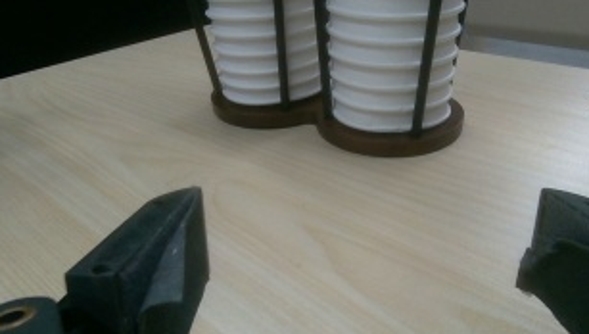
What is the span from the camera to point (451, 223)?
205 millimetres

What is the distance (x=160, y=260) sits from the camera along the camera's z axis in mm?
75

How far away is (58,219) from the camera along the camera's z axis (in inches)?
9.67

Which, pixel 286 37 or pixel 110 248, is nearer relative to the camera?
pixel 110 248

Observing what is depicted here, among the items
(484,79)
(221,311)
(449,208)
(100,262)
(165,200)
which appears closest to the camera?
(100,262)

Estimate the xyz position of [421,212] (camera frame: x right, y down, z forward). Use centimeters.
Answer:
(6.7, 2.4, 21.5)

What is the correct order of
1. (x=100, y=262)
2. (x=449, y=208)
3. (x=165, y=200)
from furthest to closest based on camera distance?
1. (x=449, y=208)
2. (x=165, y=200)
3. (x=100, y=262)

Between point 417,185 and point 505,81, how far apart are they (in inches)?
7.50

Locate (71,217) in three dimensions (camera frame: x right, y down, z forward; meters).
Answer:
(-0.126, 0.029, 0.247)

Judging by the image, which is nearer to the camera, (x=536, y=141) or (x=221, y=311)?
(x=221, y=311)

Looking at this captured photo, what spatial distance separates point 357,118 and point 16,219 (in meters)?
0.210

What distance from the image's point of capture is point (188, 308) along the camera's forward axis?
0.076 meters

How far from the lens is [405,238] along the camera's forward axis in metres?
0.199

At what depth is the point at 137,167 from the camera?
289 millimetres

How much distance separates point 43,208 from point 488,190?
10.17 inches

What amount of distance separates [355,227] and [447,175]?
2.84 inches

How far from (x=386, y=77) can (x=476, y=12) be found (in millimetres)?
1508

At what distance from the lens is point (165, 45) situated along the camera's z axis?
54.7cm

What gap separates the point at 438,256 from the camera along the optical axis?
0.187 meters

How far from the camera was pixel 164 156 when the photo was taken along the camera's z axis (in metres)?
0.299

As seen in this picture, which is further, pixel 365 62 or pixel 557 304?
pixel 365 62

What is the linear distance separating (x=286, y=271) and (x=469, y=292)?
80 millimetres

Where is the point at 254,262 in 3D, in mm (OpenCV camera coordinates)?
(-19, 45, 199)
